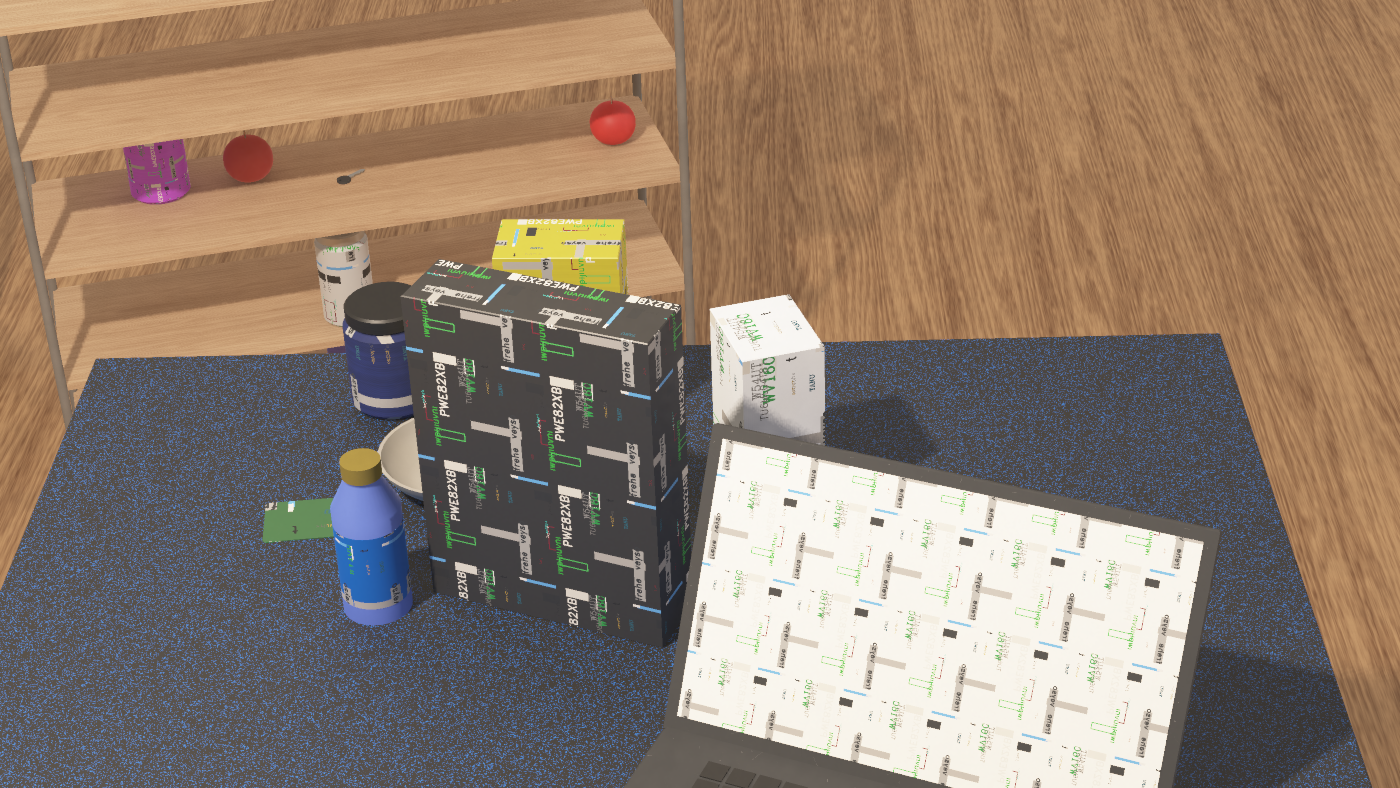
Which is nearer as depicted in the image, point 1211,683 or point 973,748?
point 973,748

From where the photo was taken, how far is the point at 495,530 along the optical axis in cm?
179.3

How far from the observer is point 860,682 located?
5.380 ft

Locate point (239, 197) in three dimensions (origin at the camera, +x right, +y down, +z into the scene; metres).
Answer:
(-0.608, -0.260, 3.205)

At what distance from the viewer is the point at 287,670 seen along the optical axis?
5.837ft

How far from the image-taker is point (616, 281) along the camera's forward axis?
6.384 ft

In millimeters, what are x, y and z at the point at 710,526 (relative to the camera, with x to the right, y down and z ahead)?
(7, 91, 1674)

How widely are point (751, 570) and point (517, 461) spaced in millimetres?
200

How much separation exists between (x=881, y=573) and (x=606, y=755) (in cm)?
23.6

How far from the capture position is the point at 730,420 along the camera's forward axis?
188.9 centimetres

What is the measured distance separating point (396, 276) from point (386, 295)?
4.333 feet

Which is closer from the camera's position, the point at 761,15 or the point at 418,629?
the point at 418,629

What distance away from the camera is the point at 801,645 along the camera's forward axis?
165.4 centimetres

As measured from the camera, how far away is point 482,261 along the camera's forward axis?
3.378 m

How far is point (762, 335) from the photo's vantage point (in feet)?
6.071

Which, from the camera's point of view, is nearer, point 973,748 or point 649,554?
point 973,748

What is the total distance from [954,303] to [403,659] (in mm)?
2242
